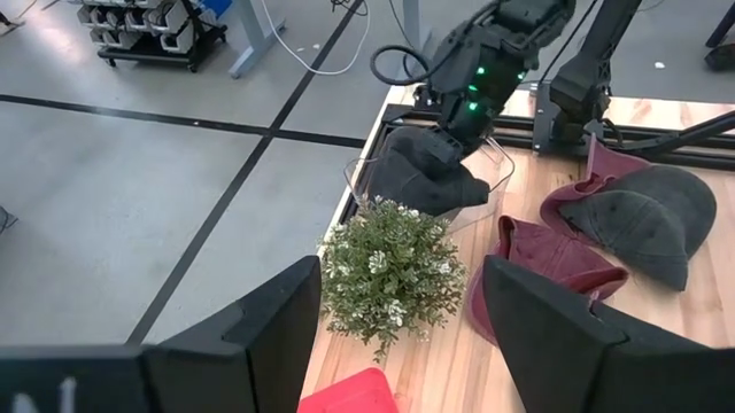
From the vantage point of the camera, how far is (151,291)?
1.67 metres

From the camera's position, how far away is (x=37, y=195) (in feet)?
7.17

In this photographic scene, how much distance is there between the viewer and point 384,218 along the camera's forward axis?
46.0cm

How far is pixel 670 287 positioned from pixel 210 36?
10.586 ft

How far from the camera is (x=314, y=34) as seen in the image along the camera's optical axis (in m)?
2.86

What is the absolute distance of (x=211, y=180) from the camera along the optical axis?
205.5 cm

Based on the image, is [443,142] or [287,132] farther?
[287,132]

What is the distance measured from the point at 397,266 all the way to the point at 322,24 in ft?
9.71

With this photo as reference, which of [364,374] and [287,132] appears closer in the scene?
[364,374]

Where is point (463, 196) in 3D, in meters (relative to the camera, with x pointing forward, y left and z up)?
(0.572, -0.143, 0.021)

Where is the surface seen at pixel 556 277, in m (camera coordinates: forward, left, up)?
(0.576, -0.290, -0.104)

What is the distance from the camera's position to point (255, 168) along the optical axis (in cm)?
206.5

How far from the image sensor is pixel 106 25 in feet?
8.59

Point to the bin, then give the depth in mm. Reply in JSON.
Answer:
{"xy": [501, 172], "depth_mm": 731}

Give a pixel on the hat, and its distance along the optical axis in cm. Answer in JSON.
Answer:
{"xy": [427, 178], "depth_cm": 53.5}

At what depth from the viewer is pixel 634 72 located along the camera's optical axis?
2099mm

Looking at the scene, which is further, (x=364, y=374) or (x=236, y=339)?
(x=364, y=374)

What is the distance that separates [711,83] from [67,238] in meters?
3.52

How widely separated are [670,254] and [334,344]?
0.50 meters
